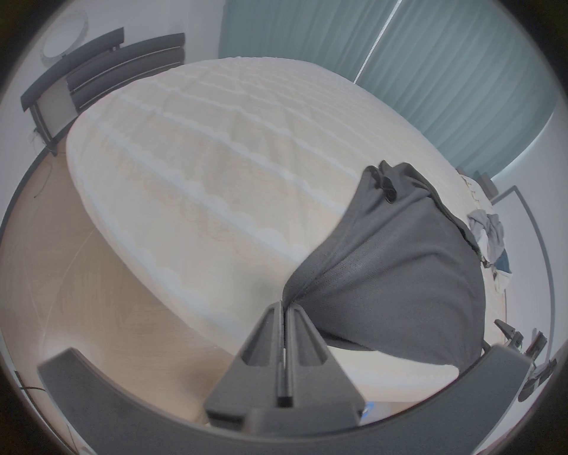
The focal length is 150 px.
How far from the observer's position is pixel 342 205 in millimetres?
167

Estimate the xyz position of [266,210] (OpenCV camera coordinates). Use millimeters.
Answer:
(-15, -16, 141)

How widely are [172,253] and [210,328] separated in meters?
0.066

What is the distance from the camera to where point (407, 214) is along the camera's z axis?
0.609 feet

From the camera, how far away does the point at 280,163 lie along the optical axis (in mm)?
171

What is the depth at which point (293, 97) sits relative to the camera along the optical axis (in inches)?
10.85

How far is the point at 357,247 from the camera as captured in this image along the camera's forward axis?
0.148m

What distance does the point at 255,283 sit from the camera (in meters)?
0.115

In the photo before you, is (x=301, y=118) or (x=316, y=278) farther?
(x=301, y=118)

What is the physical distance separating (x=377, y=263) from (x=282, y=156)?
0.535ft

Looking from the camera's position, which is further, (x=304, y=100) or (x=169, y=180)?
(x=304, y=100)

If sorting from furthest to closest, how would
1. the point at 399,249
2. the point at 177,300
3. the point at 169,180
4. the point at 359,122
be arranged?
the point at 359,122 → the point at 399,249 → the point at 169,180 → the point at 177,300

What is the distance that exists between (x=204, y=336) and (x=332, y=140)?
0.986ft

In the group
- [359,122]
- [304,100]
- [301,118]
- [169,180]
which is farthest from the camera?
[359,122]

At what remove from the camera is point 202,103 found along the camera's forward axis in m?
0.187

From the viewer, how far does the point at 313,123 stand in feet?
0.780

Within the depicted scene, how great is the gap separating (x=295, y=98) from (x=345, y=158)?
19.7 centimetres

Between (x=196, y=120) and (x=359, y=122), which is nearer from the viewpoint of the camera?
(x=196, y=120)

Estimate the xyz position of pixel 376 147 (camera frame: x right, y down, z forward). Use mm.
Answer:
(198, -171, 274)

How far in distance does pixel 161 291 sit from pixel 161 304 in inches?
0.47

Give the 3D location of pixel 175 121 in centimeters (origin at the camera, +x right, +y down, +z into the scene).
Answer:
(-14.7, -14.5, 15.7)

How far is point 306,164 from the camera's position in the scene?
18.3cm

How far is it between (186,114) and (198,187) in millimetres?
144
